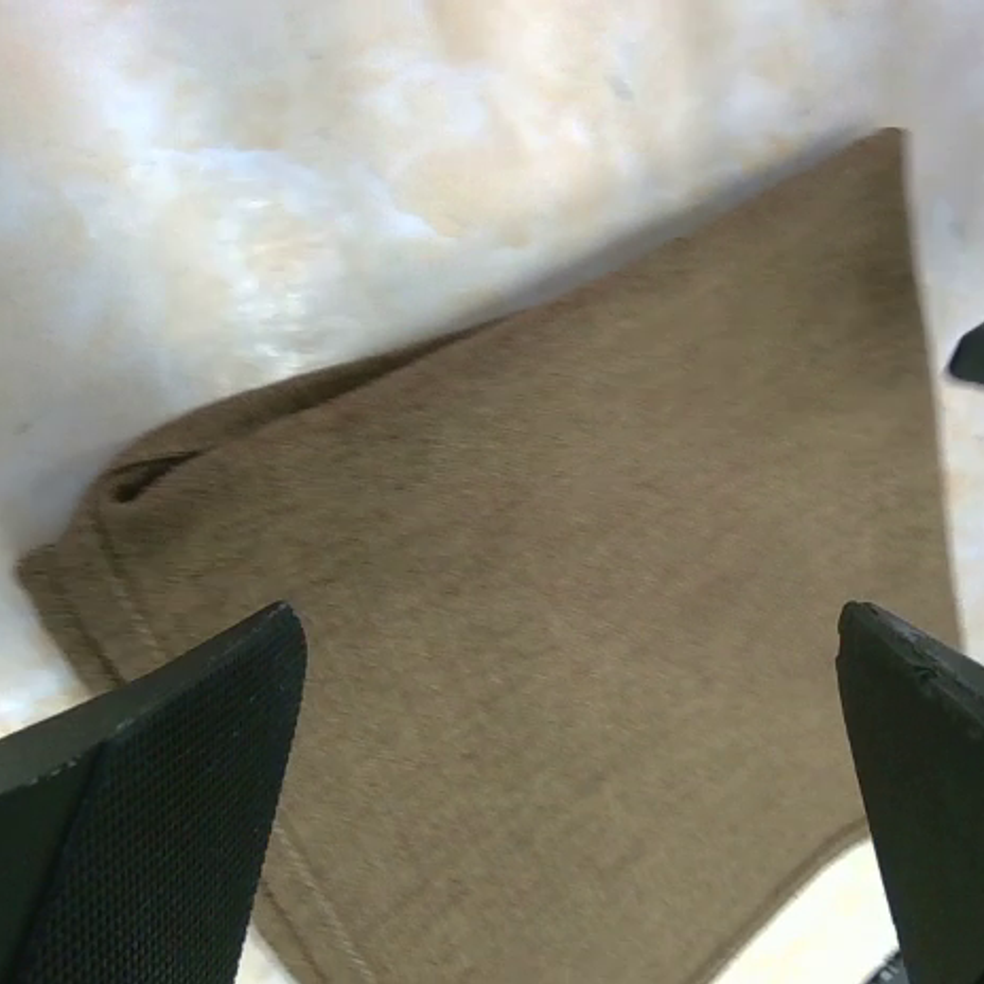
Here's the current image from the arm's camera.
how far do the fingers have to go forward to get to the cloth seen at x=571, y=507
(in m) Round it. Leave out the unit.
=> 0.07
